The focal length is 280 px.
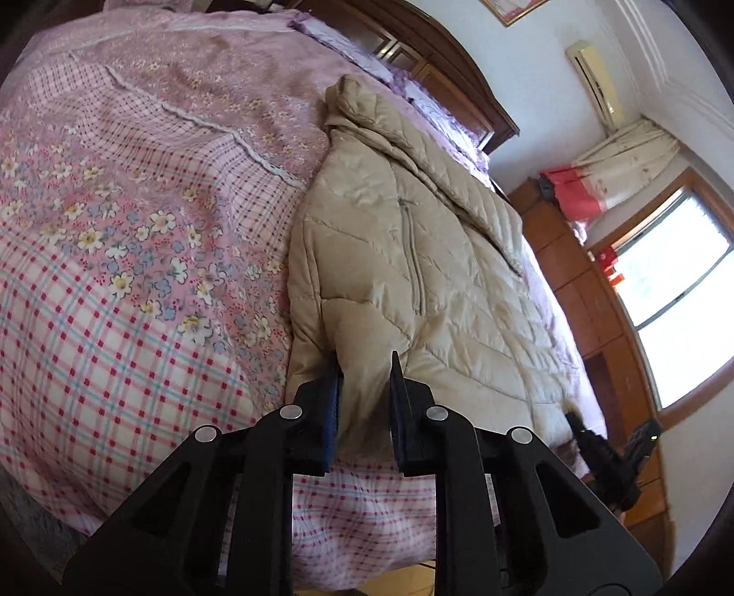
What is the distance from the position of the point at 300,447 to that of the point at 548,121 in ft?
8.817

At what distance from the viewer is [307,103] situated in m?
0.267

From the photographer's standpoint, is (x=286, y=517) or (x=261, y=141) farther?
(x=261, y=141)

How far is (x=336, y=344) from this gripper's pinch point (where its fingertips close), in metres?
0.023

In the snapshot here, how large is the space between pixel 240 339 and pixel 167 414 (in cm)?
4.3

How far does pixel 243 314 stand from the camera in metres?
0.110

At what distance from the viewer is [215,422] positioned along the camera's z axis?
0.251ft

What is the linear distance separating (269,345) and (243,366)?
0.056 ft

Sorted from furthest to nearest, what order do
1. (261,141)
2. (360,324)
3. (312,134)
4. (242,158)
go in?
(312,134) → (261,141) → (242,158) → (360,324)

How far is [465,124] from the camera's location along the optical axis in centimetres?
169.4

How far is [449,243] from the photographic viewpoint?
276mm

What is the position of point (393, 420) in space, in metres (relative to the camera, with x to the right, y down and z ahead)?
(0.010, 0.043, 0.087)

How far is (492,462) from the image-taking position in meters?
0.061

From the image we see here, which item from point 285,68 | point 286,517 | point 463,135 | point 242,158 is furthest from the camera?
point 463,135

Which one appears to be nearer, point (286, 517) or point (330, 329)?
point (286, 517)

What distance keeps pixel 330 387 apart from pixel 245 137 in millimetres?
172

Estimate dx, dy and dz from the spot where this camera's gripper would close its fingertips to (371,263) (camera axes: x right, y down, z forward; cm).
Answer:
(0.4, -5.1, 1.8)

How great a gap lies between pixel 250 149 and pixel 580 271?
2.034m

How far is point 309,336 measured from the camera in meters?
0.123

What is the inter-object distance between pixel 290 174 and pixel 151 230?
0.110 meters

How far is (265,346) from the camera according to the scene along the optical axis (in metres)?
0.112

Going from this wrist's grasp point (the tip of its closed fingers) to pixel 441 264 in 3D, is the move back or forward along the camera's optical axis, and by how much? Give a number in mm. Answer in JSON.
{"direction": "forward", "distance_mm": 101}

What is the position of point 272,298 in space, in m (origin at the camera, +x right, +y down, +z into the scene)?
(-0.043, 0.002, 0.126)

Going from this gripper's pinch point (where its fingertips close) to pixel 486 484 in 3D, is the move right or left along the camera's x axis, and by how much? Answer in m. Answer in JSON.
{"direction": "right", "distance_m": 0.028}

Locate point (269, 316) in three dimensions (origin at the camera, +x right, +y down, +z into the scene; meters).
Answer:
(-0.042, 0.010, 0.121)

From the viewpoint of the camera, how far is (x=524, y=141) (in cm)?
183.6

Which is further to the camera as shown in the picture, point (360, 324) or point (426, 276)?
point (426, 276)
